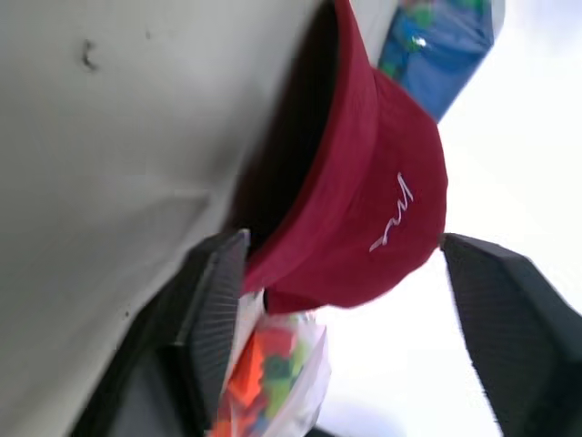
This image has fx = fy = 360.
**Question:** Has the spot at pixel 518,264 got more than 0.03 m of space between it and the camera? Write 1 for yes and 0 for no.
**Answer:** 1

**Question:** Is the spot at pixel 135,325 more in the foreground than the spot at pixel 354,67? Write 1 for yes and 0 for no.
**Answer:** 1

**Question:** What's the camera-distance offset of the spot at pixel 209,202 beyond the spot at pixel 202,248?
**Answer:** Just about 0.031 m.

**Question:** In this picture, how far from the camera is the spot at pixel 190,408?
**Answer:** Estimated at 0.065 m.

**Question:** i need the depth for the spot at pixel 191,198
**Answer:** Around 0.101 m.

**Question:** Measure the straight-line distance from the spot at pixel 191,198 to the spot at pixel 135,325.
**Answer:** It's about 0.045 m.

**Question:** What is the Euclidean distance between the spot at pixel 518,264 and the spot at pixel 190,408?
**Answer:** Roughly 0.071 m in a straight line.

